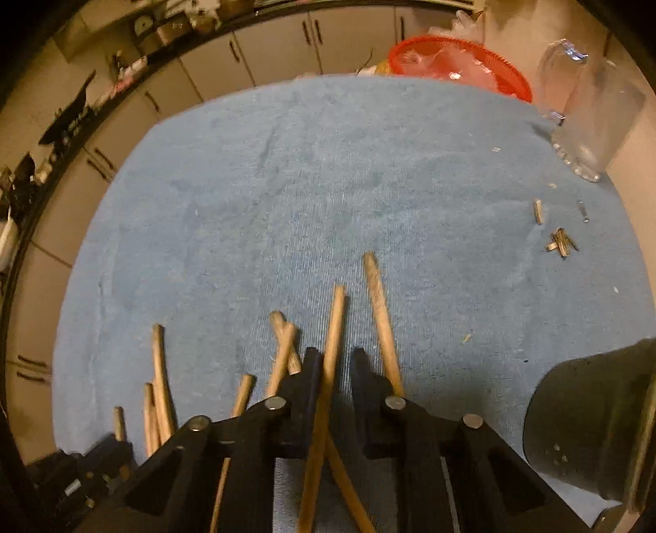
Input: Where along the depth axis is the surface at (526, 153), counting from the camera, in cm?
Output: 16.3 cm
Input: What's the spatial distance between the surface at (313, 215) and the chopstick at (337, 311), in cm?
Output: 6.9 cm
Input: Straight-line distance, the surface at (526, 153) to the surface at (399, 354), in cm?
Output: 22.9 cm
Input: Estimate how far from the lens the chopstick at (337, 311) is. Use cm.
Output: 13.4 cm
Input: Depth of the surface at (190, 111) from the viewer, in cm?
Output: 27.1 cm
